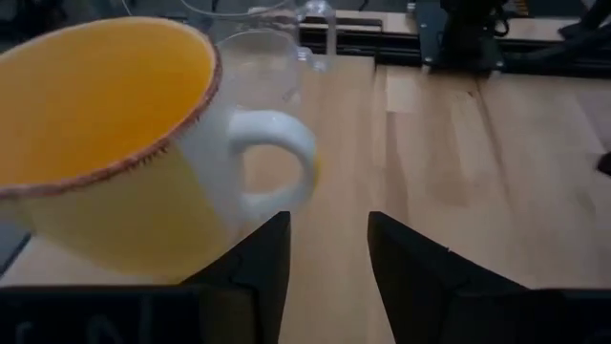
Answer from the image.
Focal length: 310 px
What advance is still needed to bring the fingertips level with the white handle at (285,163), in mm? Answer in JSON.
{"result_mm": 279}
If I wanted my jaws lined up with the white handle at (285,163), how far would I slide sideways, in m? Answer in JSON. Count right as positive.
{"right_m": -0.039}
